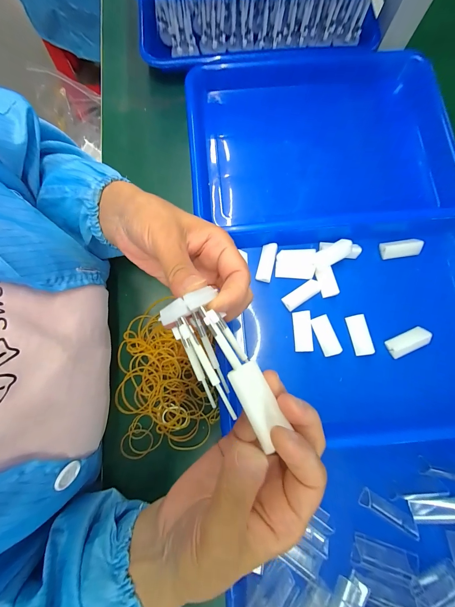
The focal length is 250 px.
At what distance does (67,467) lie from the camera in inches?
7.51

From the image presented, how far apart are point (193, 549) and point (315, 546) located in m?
0.20

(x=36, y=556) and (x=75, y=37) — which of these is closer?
(x=36, y=556)

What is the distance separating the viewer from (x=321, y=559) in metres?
0.25

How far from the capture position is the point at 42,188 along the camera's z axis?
250 mm

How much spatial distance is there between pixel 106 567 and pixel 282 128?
530 millimetres

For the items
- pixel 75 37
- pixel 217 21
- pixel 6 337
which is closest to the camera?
pixel 6 337

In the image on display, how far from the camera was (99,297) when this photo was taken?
0.782 ft

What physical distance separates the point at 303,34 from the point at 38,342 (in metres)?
0.51

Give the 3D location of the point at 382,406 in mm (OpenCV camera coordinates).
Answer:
(166, 110, 271)

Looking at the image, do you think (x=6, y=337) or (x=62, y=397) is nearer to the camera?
(x=6, y=337)

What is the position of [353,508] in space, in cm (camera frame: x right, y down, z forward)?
(13.3, 21.7, 26.8)

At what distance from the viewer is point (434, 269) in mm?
313

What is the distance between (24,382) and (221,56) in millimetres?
443

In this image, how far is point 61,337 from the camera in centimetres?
19.6

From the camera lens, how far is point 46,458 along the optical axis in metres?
0.18

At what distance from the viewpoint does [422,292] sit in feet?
1.02

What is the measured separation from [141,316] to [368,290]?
28.0 cm

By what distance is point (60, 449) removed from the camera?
0.609 ft

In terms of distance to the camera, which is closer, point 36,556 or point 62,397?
point 62,397

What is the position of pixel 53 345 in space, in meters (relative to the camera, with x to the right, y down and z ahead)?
(-0.131, 0.031, 0.191)

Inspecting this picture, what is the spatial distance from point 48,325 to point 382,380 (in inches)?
12.96

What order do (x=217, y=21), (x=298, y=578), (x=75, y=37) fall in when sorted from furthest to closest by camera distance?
1. (x=75, y=37)
2. (x=217, y=21)
3. (x=298, y=578)
